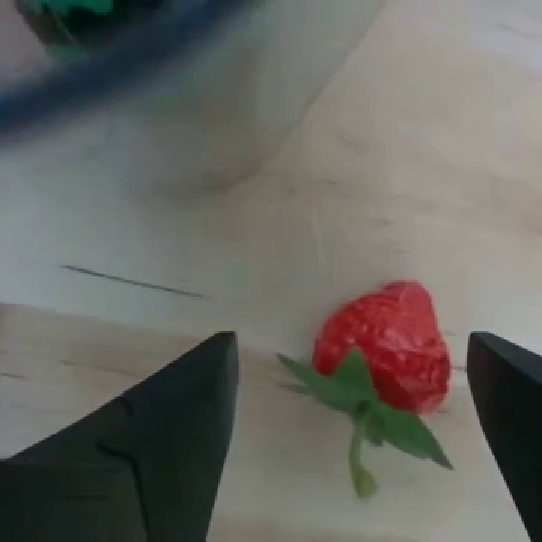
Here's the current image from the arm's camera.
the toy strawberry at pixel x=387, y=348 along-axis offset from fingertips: 7 mm
